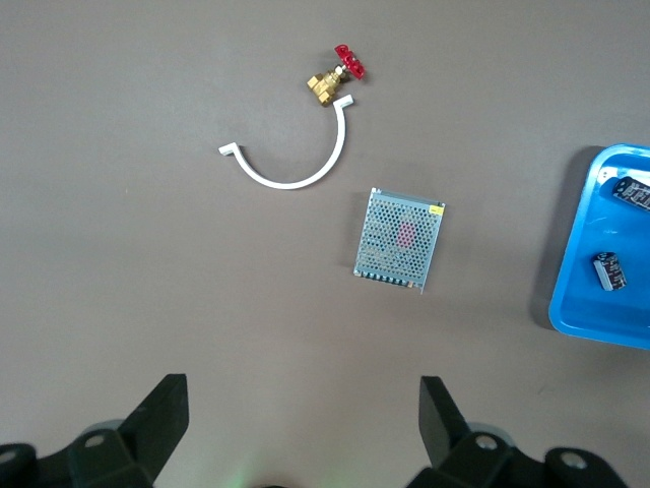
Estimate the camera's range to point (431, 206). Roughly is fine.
Roughly 524 mm
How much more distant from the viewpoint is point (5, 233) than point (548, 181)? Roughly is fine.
Roughly 83 mm
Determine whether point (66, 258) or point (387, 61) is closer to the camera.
Point (387, 61)
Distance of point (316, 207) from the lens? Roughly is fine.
Roughly 577 mm
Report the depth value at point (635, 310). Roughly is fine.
Roughly 563 mm
